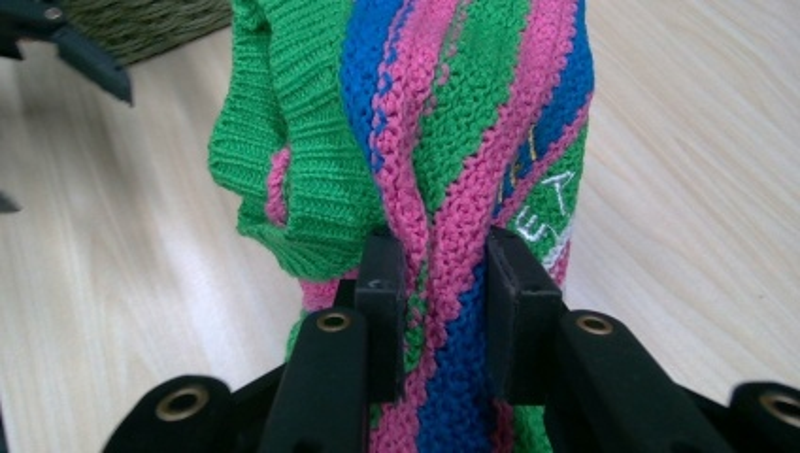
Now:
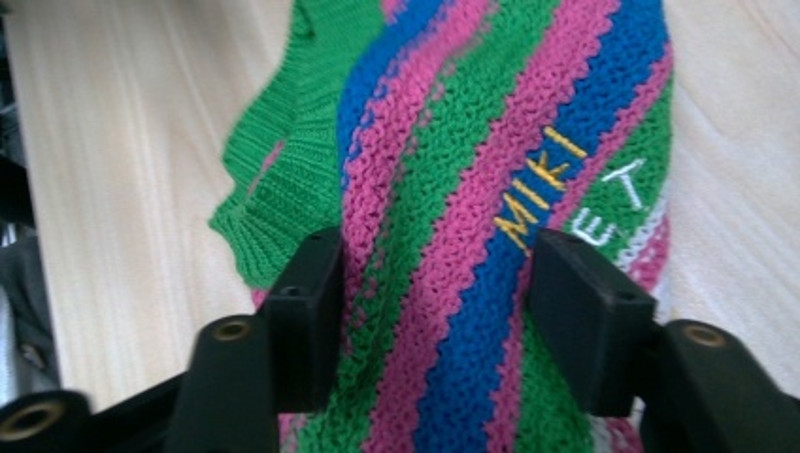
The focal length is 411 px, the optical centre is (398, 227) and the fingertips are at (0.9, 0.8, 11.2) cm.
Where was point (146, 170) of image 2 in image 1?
[72, 265]
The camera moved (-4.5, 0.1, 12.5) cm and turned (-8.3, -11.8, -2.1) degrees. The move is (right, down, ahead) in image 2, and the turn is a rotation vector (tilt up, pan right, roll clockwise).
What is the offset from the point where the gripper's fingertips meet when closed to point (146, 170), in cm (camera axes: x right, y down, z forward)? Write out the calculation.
In image 1: (72, 265)
Lens distortion: small
With the camera's turn undone = (72, 265) rotated by (8.3, 11.8, 2.1) degrees = (192, 195)
Shift in x = 192 − 146 = 46 px
Pixels from centre = 192 − 398 = -206 px
Depth = (focal length × move right − pixels from centre × move ahead) / shift = (411 × (-4.5) − (-206) × 12.5) / 46 = (-1849.5 − (-2575)) / 46 = 725.5 / 46 = 15.8 cm
Right of the camera = (x − centre x) × depth / focal length = (146 − 398) × 15.8 / 411 = -9.7 cm
Down from the camera = (y − centre y) × depth / focal length = (170 − 227) × 15.8 / 411 = -2.2 cm
From the fingertips = (right, down, depth) − fingertips = (-9.7, -2.2, 15.8) − (0.9, 0.8, 11.2) = (-10.6, -3.0, 4.6) cm
Between the fingers? no
